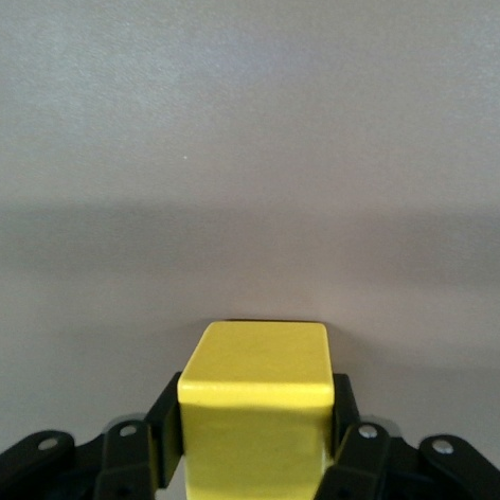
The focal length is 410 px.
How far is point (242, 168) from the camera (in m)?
0.165
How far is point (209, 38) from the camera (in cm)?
15.5
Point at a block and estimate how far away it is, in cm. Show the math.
Position in the image: (254, 408)
Edges: (180, 410), (332, 410)
Apparent size = 332 - 180 = 152 px
True size: about 4.8 cm
Distance from the camera = focal length * true size / apparent size = 410 * 4.8 / 152 = 12.9 cm
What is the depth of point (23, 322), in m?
0.193
